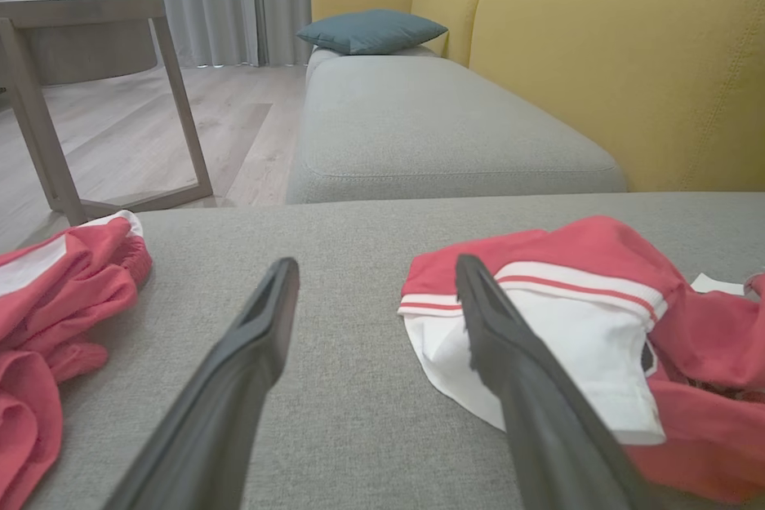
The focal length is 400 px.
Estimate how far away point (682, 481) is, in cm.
16.2
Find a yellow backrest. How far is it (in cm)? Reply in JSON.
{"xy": [703, 47], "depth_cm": 55.8}
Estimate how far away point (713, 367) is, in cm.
17.3
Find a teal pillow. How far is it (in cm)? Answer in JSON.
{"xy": [376, 31], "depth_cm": 157.9}
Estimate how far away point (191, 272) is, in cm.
32.2
